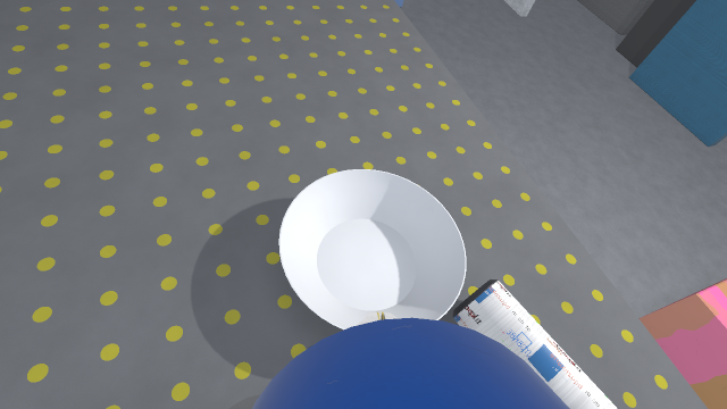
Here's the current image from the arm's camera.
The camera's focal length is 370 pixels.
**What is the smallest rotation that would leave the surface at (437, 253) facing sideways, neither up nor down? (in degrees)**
42 degrees

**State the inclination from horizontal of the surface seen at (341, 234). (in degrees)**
0 degrees

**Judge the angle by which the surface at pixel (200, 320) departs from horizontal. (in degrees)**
0 degrees

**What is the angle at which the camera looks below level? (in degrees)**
53 degrees

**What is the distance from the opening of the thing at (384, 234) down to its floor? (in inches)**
1.5 inches

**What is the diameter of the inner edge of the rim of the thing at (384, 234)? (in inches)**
6.5 inches

